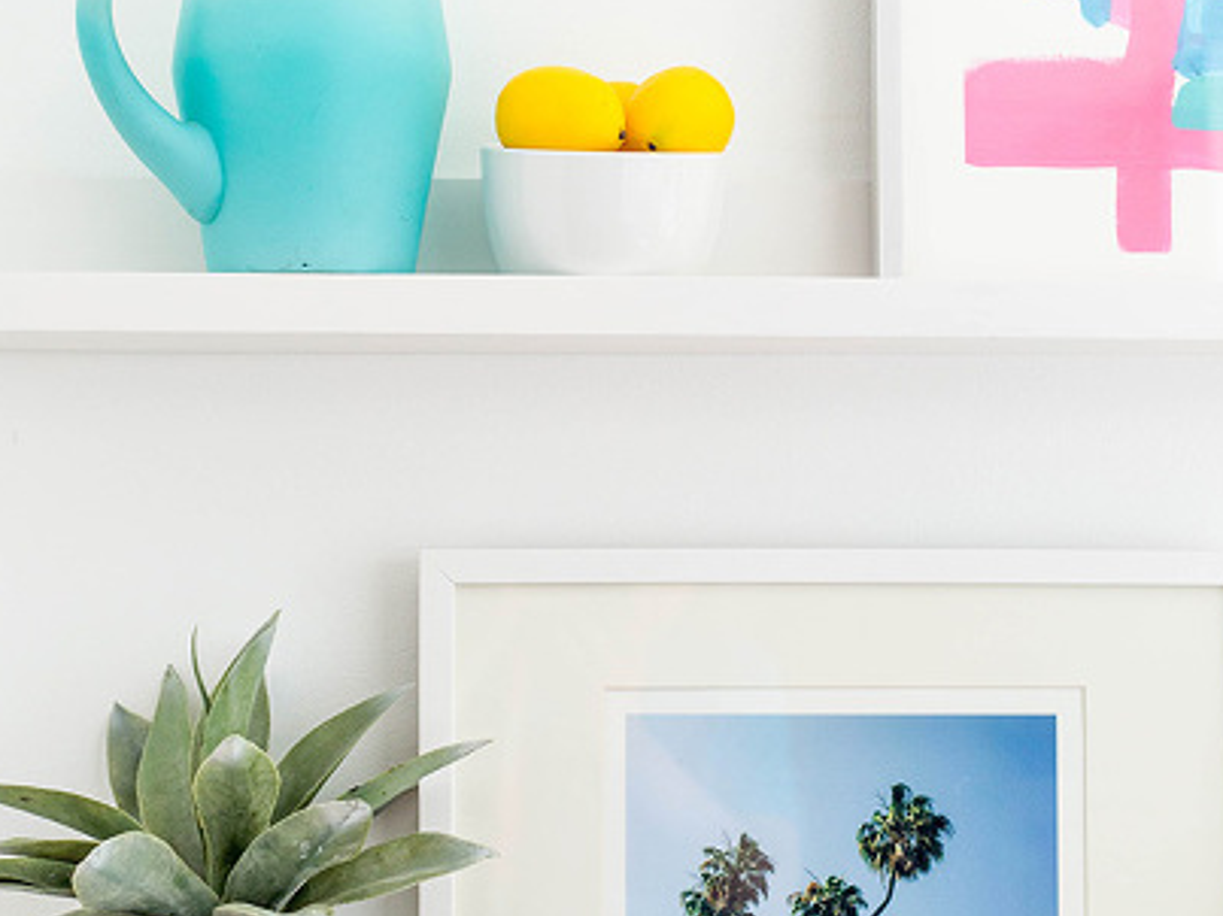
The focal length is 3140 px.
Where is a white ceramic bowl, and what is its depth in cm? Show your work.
Position in the image: (602, 210)
Endpoints: (484, 210), (720, 210)
Span in pixels = 720 - 484 = 236 px
Physical span: about 11.0 cm
Distance = focal length * physical span / span in pixels = 3140 * 11.0 / 236 = 146.4 cm
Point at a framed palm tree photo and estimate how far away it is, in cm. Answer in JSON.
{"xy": [842, 872], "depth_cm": 155.1}
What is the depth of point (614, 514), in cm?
157.2
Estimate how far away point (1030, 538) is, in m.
1.575
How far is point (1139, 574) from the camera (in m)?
1.552
